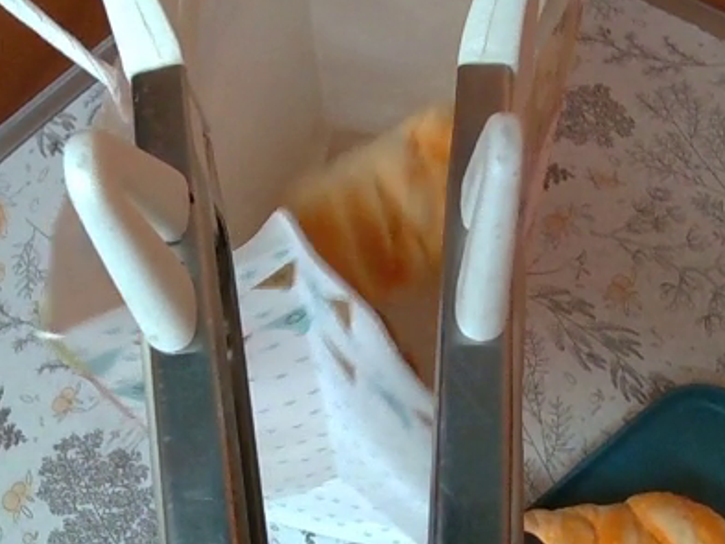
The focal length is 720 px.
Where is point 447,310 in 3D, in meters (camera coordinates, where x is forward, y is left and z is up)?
(0.076, -0.009, -0.004)

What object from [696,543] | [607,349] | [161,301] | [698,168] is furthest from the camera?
[698,168]

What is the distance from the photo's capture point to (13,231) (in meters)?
0.47

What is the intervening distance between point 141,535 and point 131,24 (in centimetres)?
34.4

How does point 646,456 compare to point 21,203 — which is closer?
point 646,456

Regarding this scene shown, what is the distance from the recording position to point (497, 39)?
0.09m

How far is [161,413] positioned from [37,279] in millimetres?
419

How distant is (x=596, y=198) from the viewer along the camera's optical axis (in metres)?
0.46

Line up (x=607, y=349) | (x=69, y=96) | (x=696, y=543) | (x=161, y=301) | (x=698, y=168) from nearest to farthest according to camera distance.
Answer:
(x=161, y=301) < (x=696, y=543) < (x=607, y=349) < (x=698, y=168) < (x=69, y=96)

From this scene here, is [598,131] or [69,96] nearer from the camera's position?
[598,131]

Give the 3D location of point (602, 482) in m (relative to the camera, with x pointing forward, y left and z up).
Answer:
(0.367, -0.123, -0.108)

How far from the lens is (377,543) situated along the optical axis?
1.181 feet

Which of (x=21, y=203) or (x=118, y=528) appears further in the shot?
(x=21, y=203)

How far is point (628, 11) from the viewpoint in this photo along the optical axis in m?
0.53

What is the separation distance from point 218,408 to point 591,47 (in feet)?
1.64

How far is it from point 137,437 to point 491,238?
14.40 inches

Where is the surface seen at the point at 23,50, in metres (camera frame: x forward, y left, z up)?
(0.544, 0.257, 0.167)

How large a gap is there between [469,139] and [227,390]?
0.04 meters

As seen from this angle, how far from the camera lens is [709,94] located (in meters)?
0.49

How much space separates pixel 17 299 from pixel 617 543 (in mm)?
370

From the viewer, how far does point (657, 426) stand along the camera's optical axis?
379 mm

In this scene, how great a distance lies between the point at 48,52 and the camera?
56.4cm

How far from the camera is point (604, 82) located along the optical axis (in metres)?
0.50
